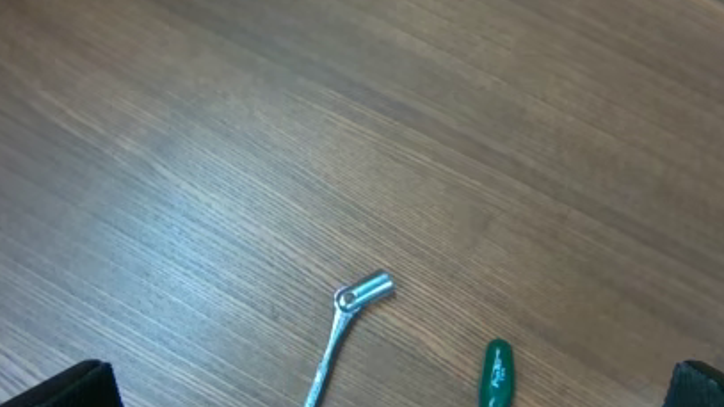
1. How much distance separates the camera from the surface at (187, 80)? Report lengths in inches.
15.7in
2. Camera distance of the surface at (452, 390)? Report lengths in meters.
0.333m
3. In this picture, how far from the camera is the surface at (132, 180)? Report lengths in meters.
0.369m
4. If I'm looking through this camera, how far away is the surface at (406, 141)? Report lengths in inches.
15.4in
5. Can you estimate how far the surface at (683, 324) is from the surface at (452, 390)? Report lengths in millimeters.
156mm
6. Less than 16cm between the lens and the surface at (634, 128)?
no
